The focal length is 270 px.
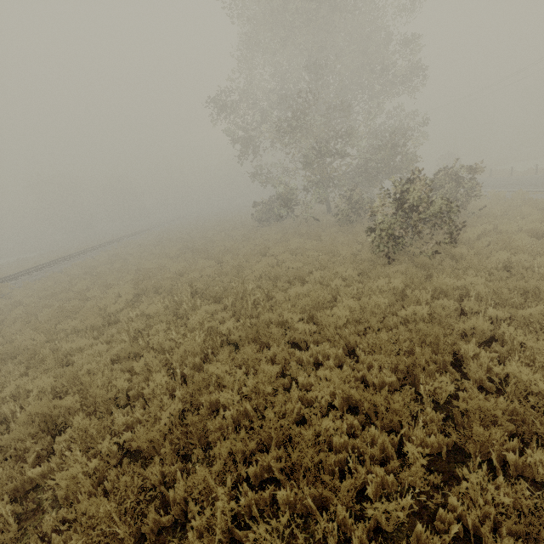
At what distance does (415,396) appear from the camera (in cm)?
460

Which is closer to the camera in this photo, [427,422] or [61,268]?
[427,422]

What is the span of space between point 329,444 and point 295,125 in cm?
1815

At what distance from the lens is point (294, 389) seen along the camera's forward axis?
496 centimetres

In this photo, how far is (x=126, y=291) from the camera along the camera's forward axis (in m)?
12.2

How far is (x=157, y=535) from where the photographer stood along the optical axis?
11.2 ft

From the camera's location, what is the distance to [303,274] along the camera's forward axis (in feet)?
33.0

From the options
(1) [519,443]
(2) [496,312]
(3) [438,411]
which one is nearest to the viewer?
(1) [519,443]

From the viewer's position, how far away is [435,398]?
4574 mm

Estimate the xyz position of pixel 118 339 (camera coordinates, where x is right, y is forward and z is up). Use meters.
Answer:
(-4.68, 8.29, -2.06)

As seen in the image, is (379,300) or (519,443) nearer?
(519,443)

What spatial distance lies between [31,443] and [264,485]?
4.33m

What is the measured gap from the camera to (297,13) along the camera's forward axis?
15219 mm

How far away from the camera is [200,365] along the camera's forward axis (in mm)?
6371

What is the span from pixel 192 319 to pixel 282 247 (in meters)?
7.58

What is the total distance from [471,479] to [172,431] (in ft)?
13.4

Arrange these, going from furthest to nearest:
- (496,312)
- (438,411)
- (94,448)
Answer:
1. (496,312)
2. (94,448)
3. (438,411)

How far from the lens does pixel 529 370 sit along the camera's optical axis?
4320 mm

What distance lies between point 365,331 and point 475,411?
3047mm

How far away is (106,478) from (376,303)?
20.8 feet

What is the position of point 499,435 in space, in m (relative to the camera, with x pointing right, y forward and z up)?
(2.83, 3.39, -2.04)

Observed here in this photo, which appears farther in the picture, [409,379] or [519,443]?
[409,379]
